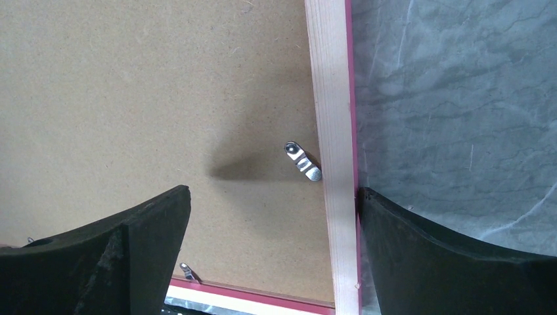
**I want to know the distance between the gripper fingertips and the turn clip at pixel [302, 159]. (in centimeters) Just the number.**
2.3

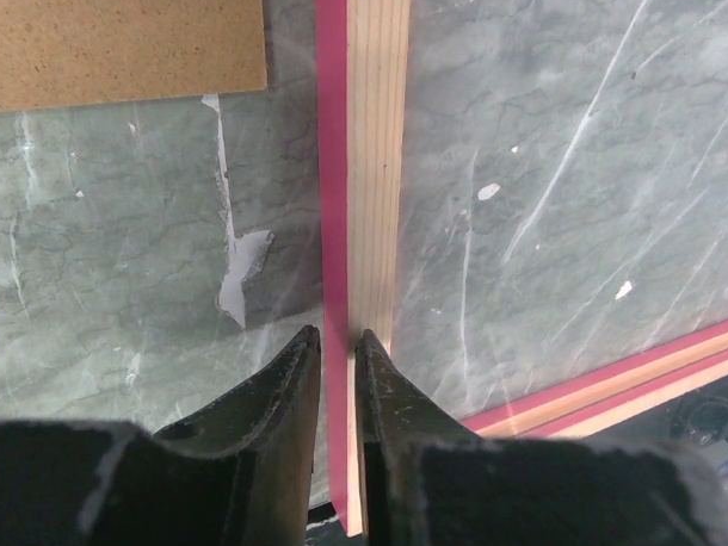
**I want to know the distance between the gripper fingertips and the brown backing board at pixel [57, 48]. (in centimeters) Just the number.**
9.5

